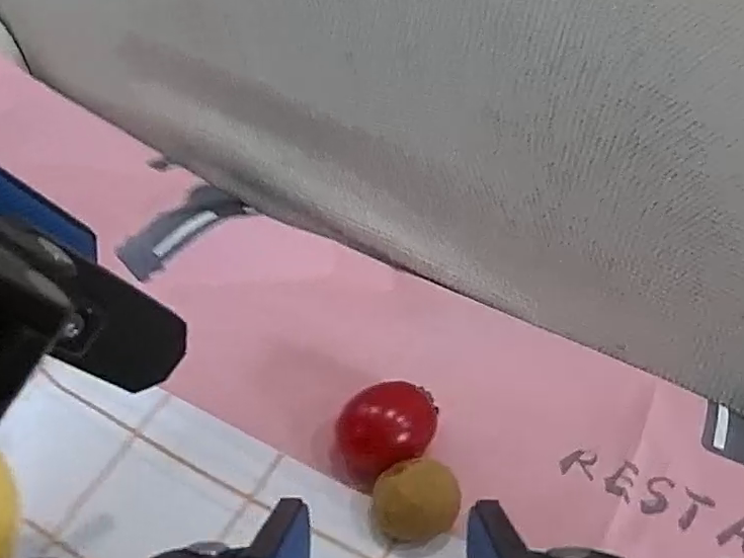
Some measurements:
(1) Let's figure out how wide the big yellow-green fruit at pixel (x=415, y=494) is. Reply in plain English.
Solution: In reality, the big yellow-green fruit at pixel (x=415, y=494) is 2.7 cm wide.
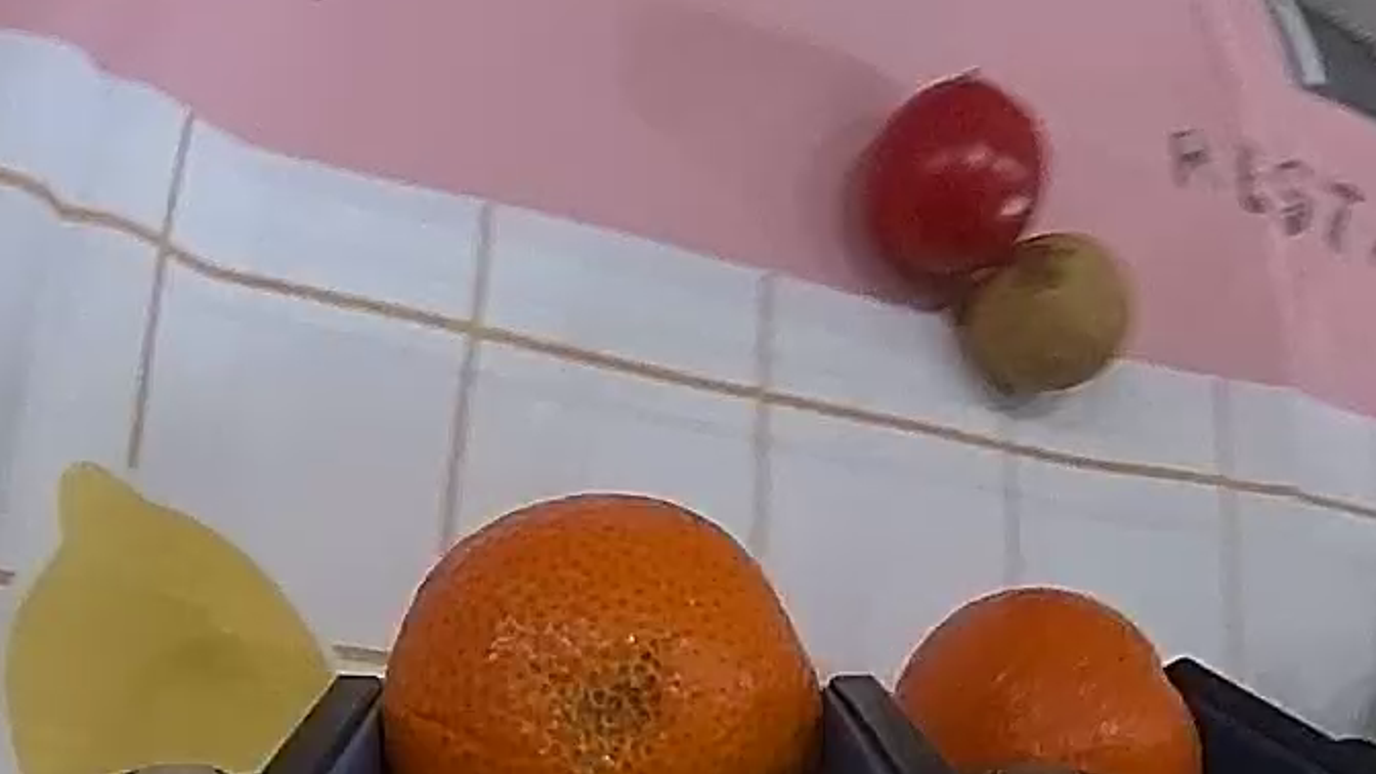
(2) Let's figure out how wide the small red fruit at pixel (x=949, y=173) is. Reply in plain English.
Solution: In reality, the small red fruit at pixel (x=949, y=173) is 3.5 cm wide.
